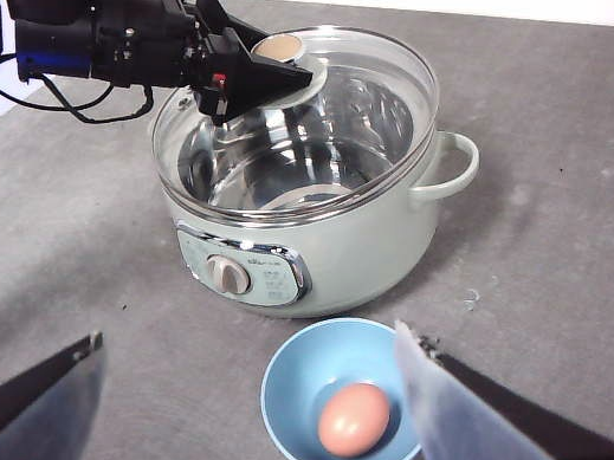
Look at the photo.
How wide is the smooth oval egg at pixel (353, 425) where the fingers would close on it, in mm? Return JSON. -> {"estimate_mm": 57}
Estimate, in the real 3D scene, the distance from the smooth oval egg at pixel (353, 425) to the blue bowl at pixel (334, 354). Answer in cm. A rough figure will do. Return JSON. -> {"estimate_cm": 6}
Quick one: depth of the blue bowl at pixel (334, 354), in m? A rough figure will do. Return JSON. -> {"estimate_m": 0.42}
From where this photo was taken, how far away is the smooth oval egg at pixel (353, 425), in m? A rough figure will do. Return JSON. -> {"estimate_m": 0.37}
